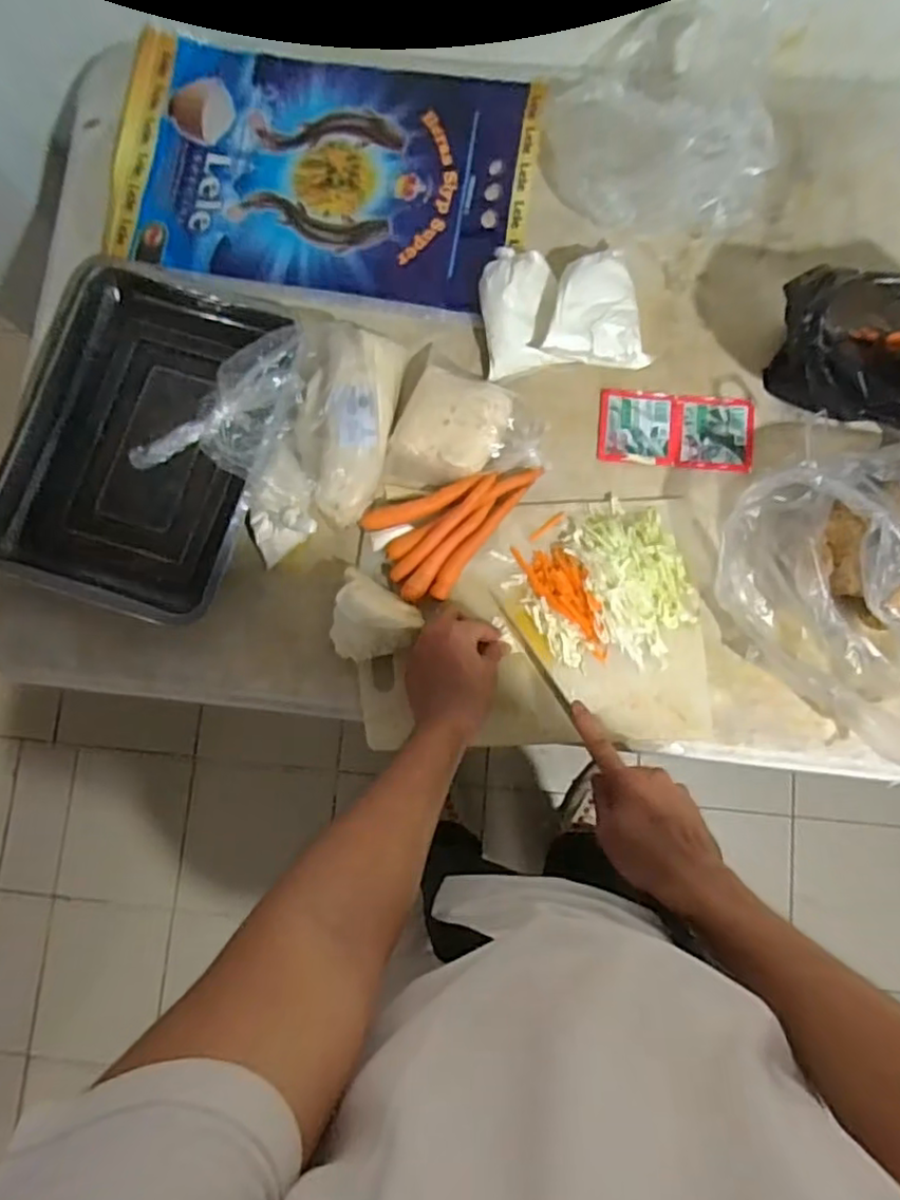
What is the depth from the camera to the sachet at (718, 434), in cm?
72.3
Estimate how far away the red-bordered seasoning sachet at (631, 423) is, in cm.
72.4
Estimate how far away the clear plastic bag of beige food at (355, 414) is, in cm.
69.5
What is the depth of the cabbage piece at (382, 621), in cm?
64.3
